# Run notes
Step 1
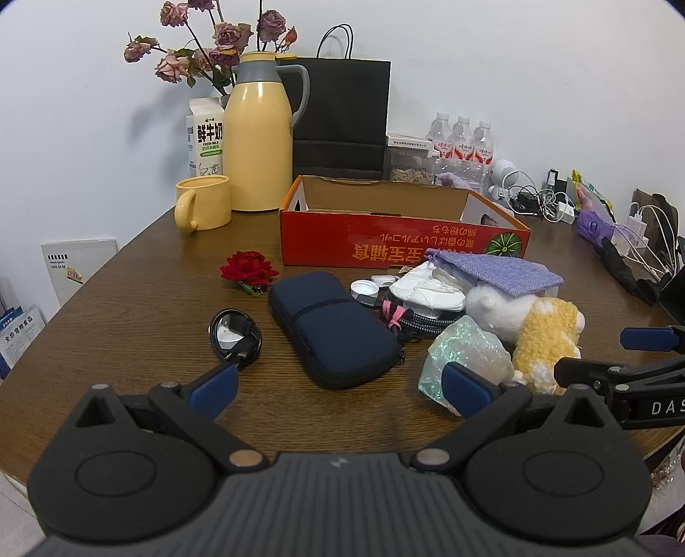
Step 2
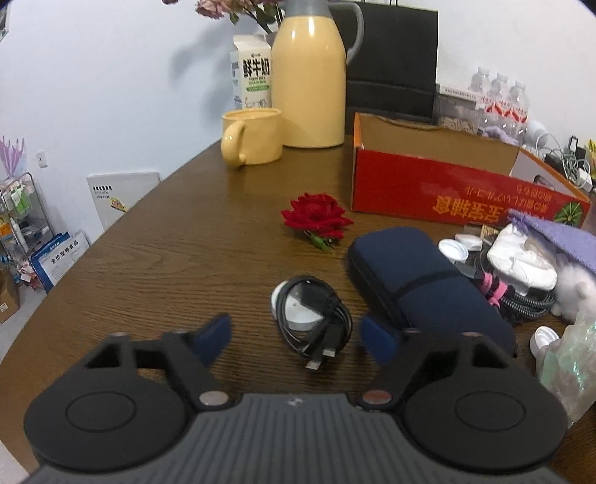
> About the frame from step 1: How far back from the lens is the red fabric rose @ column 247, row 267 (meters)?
0.332 meters.
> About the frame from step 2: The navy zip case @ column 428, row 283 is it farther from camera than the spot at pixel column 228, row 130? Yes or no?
No.
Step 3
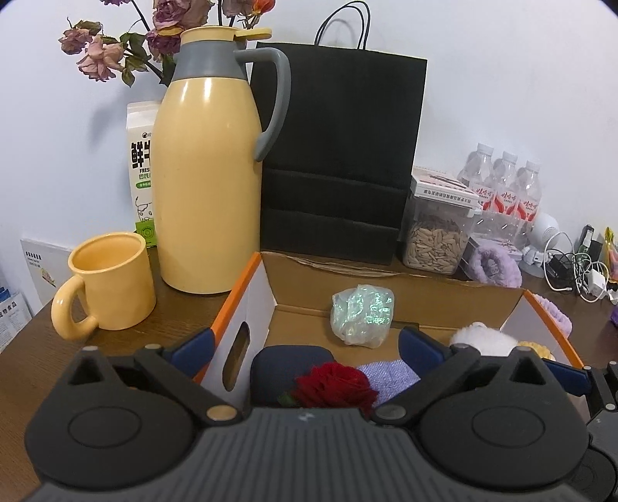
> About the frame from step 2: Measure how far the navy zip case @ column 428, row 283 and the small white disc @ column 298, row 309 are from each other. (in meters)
0.085 meters.
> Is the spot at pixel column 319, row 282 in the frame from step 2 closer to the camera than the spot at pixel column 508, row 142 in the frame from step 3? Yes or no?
Yes.
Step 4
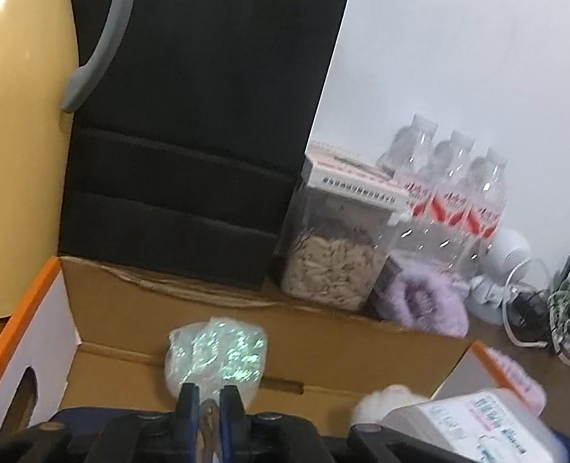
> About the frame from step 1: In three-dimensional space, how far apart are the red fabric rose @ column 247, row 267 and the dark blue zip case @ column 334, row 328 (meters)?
0.138 meters.
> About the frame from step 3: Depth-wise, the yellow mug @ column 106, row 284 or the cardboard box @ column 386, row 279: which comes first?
The yellow mug.
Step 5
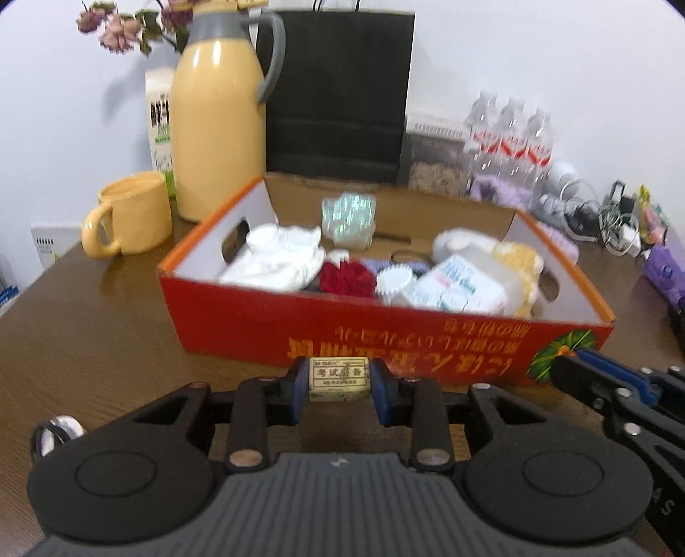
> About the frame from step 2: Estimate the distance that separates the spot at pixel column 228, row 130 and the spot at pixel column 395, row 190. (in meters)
0.238 meters.
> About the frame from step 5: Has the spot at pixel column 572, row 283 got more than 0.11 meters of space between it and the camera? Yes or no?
Yes.
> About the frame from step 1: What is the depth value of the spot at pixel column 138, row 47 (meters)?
0.451 meters.
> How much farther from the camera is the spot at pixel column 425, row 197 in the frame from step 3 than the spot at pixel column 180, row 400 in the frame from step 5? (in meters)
0.285 meters.
